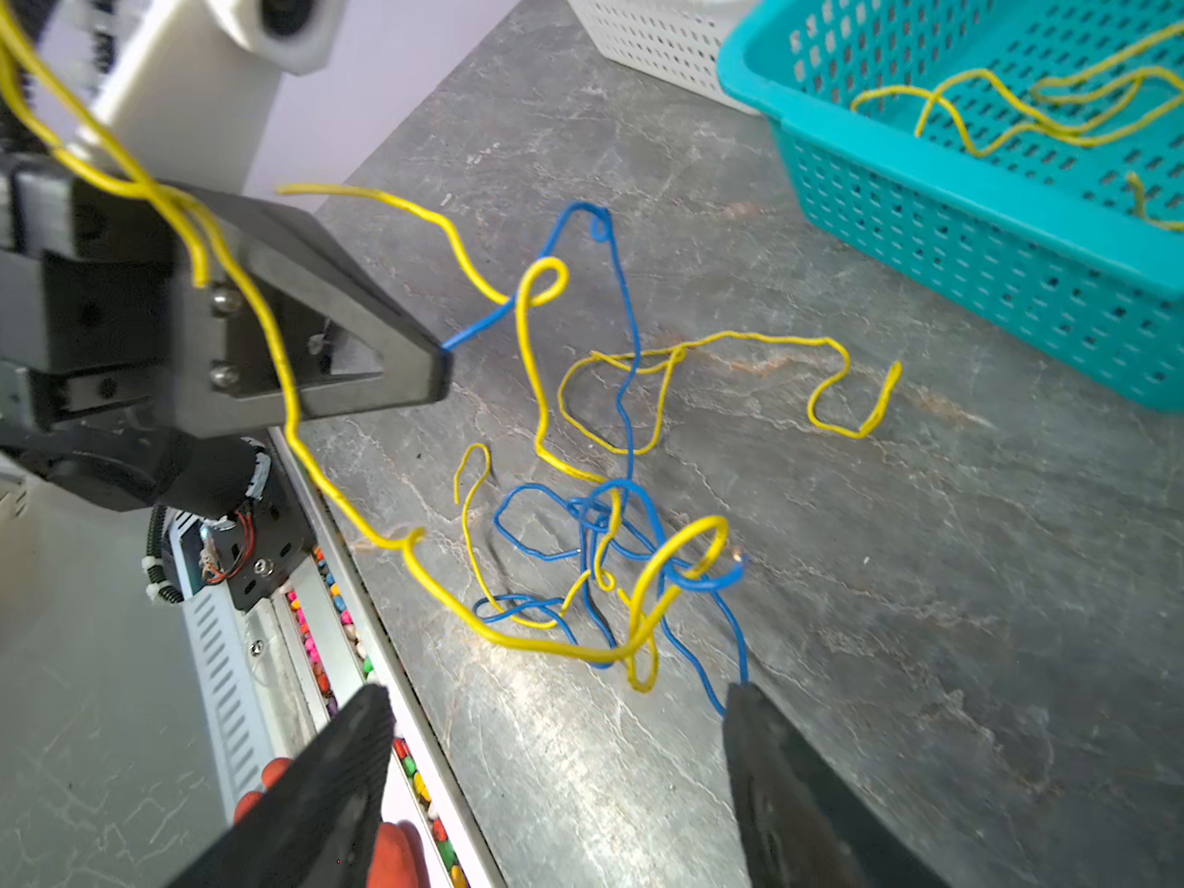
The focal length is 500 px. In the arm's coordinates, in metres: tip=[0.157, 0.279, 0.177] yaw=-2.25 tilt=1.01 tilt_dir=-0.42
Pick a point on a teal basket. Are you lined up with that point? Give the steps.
Teal basket: pixel (1019, 232)
Going straight down, the gripper lands at: (689, 711)
Error right in the picture ~ 0.136 m
Error up in the picture ~ 0.123 m
Picture right, in the arm's axes = (cos(yaw), sin(yaw)) = (cos(-2.25), sin(-2.25)) = (-0.628, -0.778)
Picture up, in the arm's axes = (-sin(yaw), cos(yaw)) = (0.778, -0.628)
Move = error right * picture right + error up * picture up = 0.136 * (-0.628, -0.778) + 0.123 * (0.778, -0.628) = (0.010, -0.183) m
New position = tip + move = (0.157, 0.279) + (0.010, -0.183) = (0.167, 0.096) m
Distance to move = sqrt(0.010**2 + (-0.183)**2) = 0.183 m
Lined up (within 0.02 m)? 0.183 >= 0.02, so no
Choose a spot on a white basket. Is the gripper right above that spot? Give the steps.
White basket: pixel (664, 38)
Going straight down, the gripper lands at: (689, 711)
Error right in the picture ~ 0.044 m (as if seen from straight overhead; perspective puts the point's pixel left of the landing spot)
Error up in the picture ~ 0.391 m
Picture right, in the arm's axes = (cos(yaw), sin(yaw)) = (cos(-2.25), sin(-2.25)) = (-0.628, -0.778)
Picture up, in the arm's axes = (-sin(yaw), cos(yaw)) = (0.778, -0.628)
Move = error right * picture right + error up * picture up = 0.044 * (-0.628, -0.778) + 0.391 * (0.778, -0.628) = (0.277, -0.280) m
New position = tip + move = (0.157, 0.279) + (0.277, -0.280) = (0.434, -0.001) m
Distance to move = sqrt(0.277**2 + (-0.280)**2) = 0.394 m
Lined up (within 0.02 m)? 0.394 >= 0.02, so no
